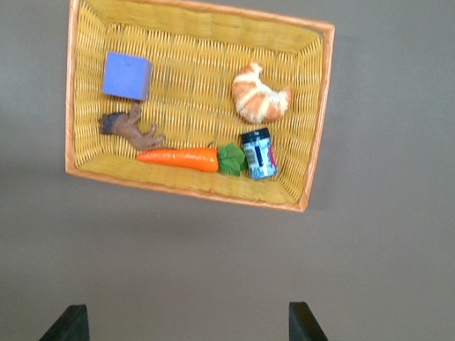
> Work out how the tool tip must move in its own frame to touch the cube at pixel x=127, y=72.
Left: 12 centimeters / up: 19 centimeters / forward: 38 centimeters
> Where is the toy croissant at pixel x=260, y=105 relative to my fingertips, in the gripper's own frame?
Right: 9 centimeters / up: 14 centimeters / forward: 39 centimeters
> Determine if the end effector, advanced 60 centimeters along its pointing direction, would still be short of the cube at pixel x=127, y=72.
No
